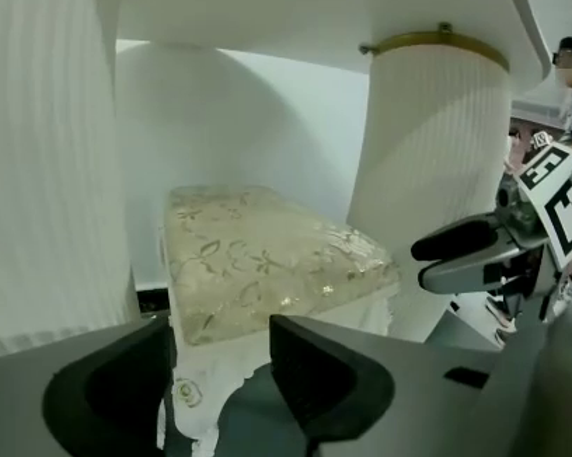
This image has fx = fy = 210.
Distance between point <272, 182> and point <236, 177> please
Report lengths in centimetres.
12.2 centimeters
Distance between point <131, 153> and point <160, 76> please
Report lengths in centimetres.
19.4 centimeters
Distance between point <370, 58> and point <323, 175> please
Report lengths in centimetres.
39.5 centimeters
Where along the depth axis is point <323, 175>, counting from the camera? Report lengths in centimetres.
72.9 centimeters
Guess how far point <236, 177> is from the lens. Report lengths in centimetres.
55.8 centimeters
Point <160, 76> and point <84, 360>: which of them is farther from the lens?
point <160, 76>
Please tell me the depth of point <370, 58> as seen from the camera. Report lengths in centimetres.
38.4 centimeters
